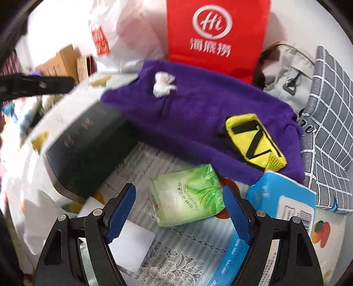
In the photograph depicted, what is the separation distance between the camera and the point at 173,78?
284 mm

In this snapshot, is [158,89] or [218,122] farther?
[158,89]

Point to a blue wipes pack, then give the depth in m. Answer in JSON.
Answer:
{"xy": [284, 198], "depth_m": 0.095}

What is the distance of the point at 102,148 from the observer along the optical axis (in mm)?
133

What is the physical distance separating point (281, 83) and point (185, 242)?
1.163 feet

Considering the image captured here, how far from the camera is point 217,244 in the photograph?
0.412ft

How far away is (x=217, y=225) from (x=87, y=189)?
16.3 centimetres

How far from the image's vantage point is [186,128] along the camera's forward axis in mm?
205

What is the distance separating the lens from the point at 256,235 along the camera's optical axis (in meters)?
0.053

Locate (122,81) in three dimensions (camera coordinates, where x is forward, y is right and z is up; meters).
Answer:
(0.305, -0.151, 0.180)

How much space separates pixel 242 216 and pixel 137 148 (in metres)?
0.165

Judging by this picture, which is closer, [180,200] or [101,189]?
[180,200]

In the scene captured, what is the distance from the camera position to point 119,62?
0.943 ft

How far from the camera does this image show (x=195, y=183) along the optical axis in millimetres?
145

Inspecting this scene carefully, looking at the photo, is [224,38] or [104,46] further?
[104,46]

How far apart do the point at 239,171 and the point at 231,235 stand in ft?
0.263

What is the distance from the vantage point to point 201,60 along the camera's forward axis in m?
0.273

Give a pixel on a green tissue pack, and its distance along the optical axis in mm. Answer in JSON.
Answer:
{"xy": [187, 196], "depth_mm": 137}

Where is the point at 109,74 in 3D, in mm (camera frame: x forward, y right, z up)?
(338, -221, 240)
